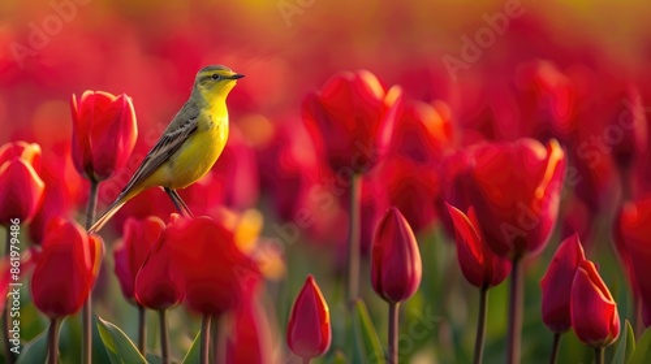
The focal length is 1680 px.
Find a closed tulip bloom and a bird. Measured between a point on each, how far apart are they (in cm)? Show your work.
Closed tulip bloom: at (514, 193), depth ≈ 108.1 cm
Bird: at (184, 143), depth ≈ 116.4 cm
Difference across the image ≈ 22.2 cm
Depth difference = 116.4 − 108.1 = 8.3 cm
Straight-line distance = √(difference across the image² + depth difference²) = √(22.2² + 8.3²) = 23.7 cm
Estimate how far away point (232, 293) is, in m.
1.04
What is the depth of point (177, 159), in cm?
116.0
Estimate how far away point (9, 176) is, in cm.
114.0
